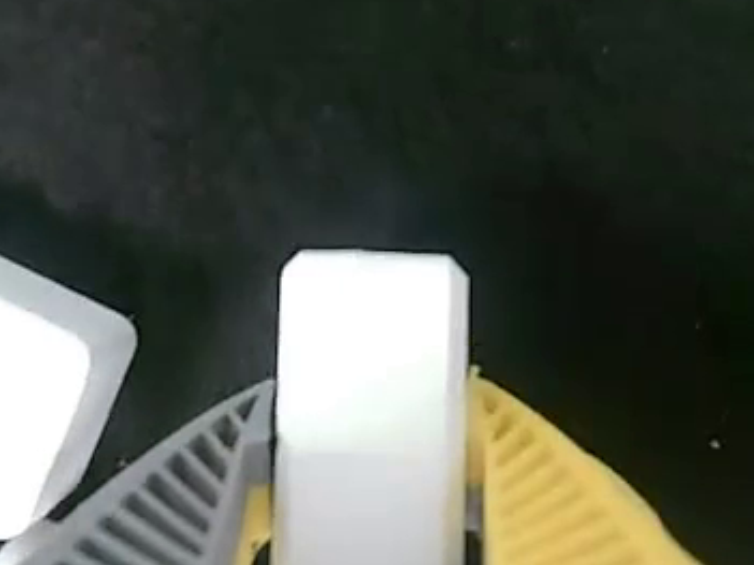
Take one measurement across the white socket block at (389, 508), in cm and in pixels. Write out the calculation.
Physical size ≈ 2.1 cm
Edges: (276, 506), (463, 510)
Size in pixels = √((463 - 276)² + (510 - 506)²) = 187 px
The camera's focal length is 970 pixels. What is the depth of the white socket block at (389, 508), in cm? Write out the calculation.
Depth = focal length · physical size / size in pixels = 970 · 2.1 / 187 = 10.9 cm
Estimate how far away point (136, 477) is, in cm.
10.6
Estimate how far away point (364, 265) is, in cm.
11.3
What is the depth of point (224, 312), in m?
0.14
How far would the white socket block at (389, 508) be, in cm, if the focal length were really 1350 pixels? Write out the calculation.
Depth = focal length · physical size / size in pixels = 1350 · 2.1 / 187 = 15.2 cm
